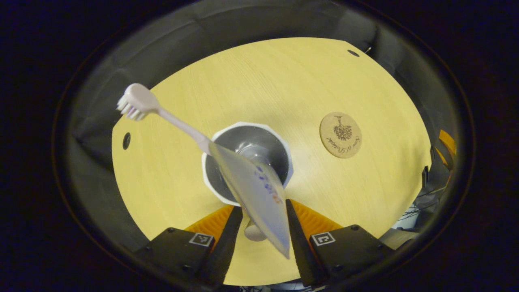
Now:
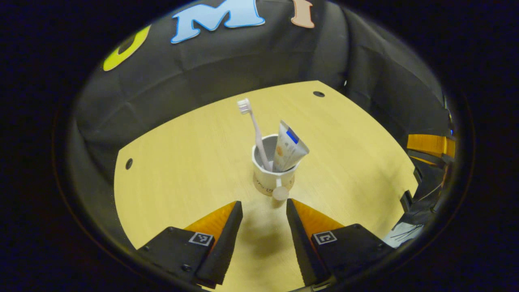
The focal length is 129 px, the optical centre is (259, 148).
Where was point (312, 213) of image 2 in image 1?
on the gripper
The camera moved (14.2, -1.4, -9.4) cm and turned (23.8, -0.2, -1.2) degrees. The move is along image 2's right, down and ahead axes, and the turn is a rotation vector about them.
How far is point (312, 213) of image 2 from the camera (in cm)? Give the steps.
Match in image 1: it moves with the camera, so can't triangulate
Depth by eye: about 10.6 cm
